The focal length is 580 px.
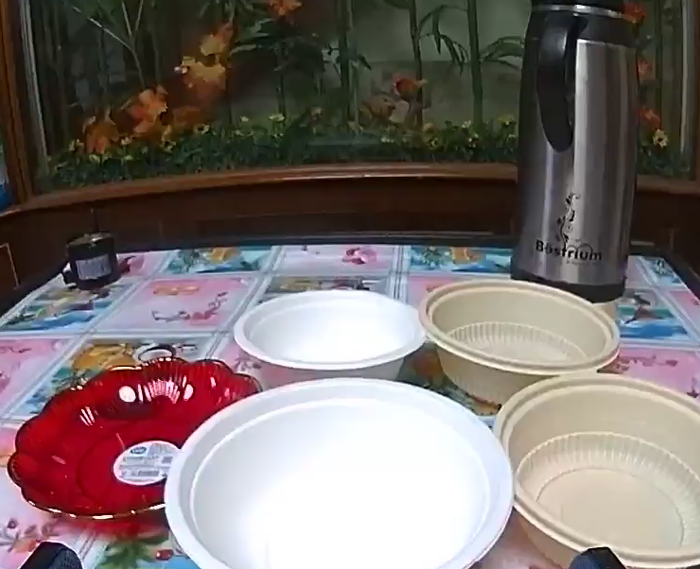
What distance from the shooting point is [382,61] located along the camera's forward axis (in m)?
1.328

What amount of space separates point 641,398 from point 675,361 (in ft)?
0.520

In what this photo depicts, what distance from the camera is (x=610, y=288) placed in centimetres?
54.1

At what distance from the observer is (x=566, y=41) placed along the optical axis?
444mm

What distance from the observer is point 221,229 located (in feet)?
4.594

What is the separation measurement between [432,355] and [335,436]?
0.168 meters

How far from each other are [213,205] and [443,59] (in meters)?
0.654

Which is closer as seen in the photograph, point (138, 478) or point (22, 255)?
point (138, 478)

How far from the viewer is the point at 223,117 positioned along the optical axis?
1.395m

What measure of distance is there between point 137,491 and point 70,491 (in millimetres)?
43

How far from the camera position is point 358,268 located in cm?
63.7

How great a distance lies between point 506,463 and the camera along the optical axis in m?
0.238

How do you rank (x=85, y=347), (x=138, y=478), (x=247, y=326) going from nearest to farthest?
(x=138, y=478)
(x=247, y=326)
(x=85, y=347)

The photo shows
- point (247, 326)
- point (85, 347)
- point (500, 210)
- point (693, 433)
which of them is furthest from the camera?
point (500, 210)

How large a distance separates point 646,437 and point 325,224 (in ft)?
3.673

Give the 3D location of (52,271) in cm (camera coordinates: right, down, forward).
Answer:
(-40.0, -3.1, 72.0)

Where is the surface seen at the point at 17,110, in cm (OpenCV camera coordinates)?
(-87.5, -51.1, 134.6)

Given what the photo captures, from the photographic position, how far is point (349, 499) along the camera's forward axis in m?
0.282

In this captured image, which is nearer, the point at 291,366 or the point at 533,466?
the point at 533,466

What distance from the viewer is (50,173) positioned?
1.443 m

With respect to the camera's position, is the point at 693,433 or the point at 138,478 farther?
the point at 138,478

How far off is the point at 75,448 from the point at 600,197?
19.08 inches

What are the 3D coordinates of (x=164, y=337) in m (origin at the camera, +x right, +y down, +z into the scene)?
(-0.164, 0.044, 0.497)
